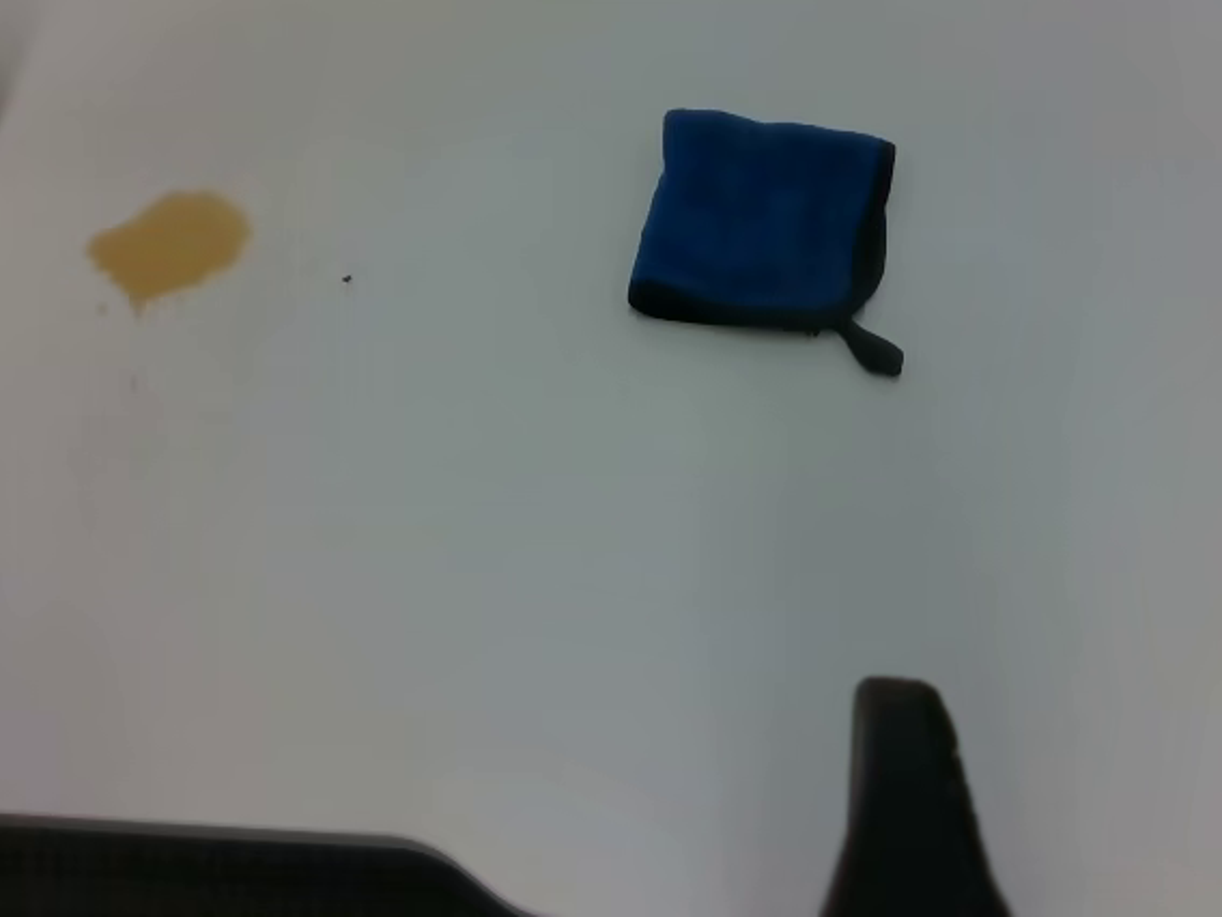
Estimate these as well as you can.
Would the tea stain at (171, 242) go between two walls 0.05 m apart? (yes/no) Answer: no
Compute the depth of the blue rag at (764, 220) in camera coordinates. Use a full sentence. Answer: Along the camera's viewing axis, the blue rag at (764, 220) is 0.590 m out.
I'd like to know the distance between the blue rag at (764, 220) and the tea stain at (171, 242). Use a full sentence. Answer: Measured in 3D, the distance from the blue rag at (764, 220) to the tea stain at (171, 242) is 0.272 m.
